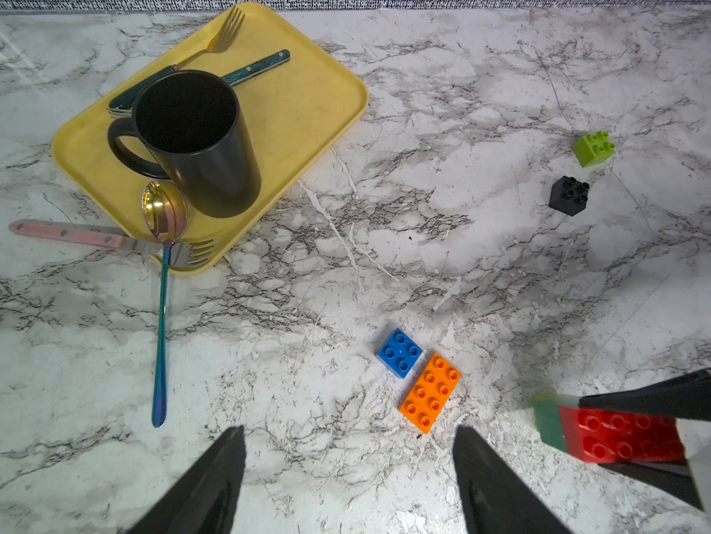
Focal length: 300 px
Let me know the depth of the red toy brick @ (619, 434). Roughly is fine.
20 cm
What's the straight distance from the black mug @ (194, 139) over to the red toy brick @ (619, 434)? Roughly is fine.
41 cm
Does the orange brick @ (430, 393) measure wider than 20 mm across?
yes
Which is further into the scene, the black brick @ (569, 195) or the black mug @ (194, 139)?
the black brick
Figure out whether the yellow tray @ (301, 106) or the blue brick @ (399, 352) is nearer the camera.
the blue brick
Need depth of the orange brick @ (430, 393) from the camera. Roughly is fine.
28 cm
